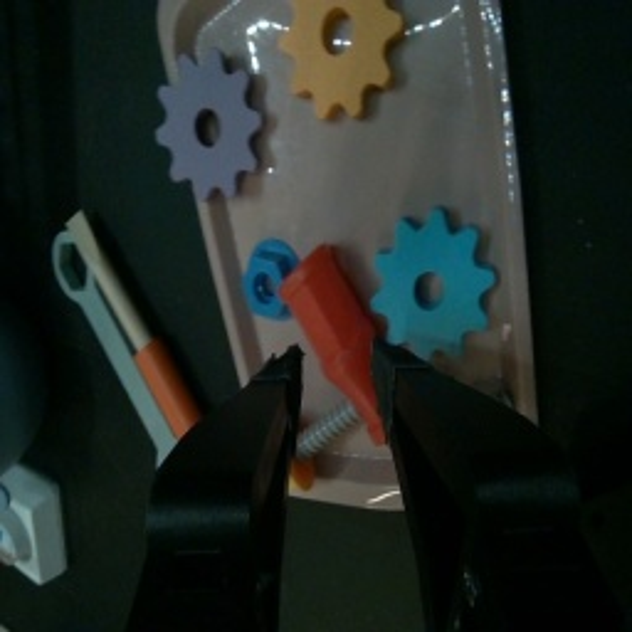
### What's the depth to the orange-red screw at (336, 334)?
0.163 m

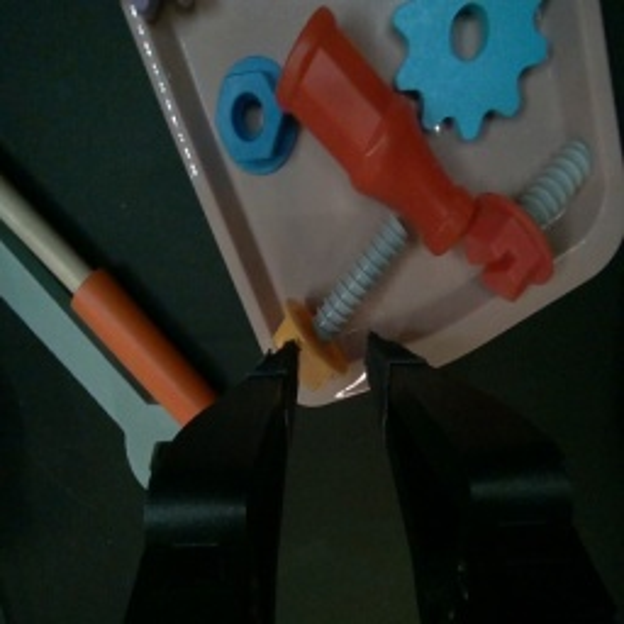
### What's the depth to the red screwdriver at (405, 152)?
0.115 m

